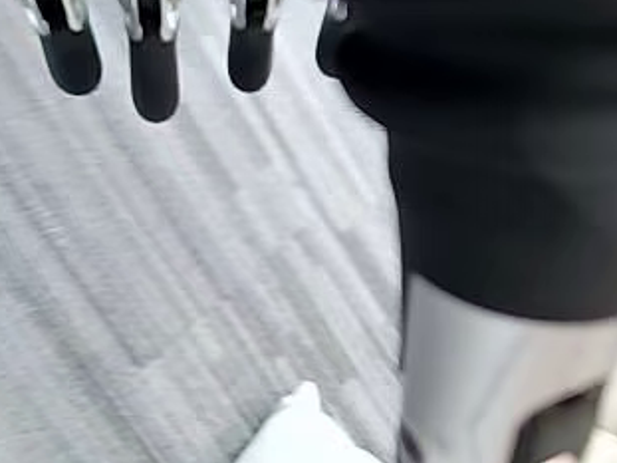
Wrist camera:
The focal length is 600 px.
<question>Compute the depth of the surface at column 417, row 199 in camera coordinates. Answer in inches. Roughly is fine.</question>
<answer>3 inches</answer>
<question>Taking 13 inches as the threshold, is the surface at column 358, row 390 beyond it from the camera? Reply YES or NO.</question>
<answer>YES</answer>
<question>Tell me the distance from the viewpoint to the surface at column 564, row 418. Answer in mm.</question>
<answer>80 millimetres</answer>
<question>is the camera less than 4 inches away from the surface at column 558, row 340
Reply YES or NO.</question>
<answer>YES</answer>
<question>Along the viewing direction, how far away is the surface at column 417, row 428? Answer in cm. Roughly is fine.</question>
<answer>9 centimetres</answer>
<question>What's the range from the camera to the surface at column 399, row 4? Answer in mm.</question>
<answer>58 millimetres</answer>
